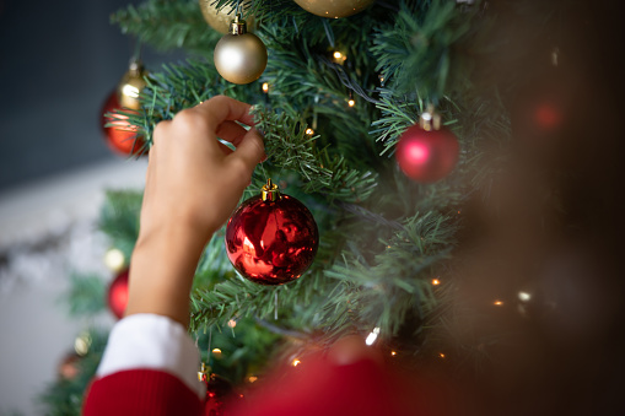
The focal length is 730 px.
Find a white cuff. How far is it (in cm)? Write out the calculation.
Pixel: (152, 349)
Endpoints: (108, 338), (199, 361)
Size in pixels = √((199 − 108)² + (361 − 338)²) = 94 px
Actual size ≈ 6.8 cm
Depth = focal length × actual size ÷ size in pixels = 730 × 6.8 ÷ 94 = 52.8 cm
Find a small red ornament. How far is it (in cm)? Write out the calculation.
Pixel: (271, 237)
Endpoints: (268, 284), (270, 179)
Size in pixels = √((270 − 268)² + (284 − 179)²) = 105 px
Actual size ≈ 8.7 cm
Depth = focal length × actual size ÷ size in pixels = 730 × 8.7 ÷ 105 = 60.5 cm
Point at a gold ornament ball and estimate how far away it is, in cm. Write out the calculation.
Pixel: (240, 57)
Endpoints: (216, 46), (264, 69)
Size in pixels = √((264 − 216)² + (69 − 46)²) = 53 px
Actual size ≈ 4.6 cm
Depth = focal length × actual size ÷ size in pixels = 730 × 4.6 ÷ 53 = 63.4 cm
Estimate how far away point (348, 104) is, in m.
0.710
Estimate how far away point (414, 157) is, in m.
0.596
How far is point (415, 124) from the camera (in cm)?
61.1
